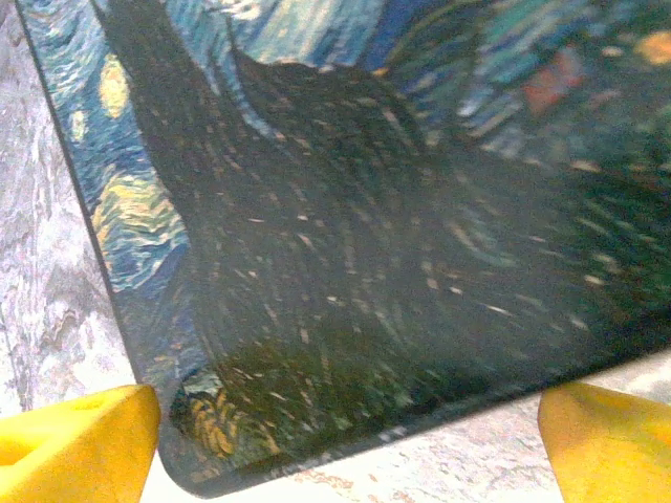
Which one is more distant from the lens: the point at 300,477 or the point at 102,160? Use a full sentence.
Comparing the point at 300,477 with the point at 102,160, the object at greater depth is the point at 300,477.
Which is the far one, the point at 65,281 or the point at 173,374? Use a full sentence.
Out of the point at 65,281 and the point at 173,374, the one further from the camera is the point at 65,281.
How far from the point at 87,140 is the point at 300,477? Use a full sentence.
Between the point at 300,477 and the point at 87,140, the distance is 16.4 cm.
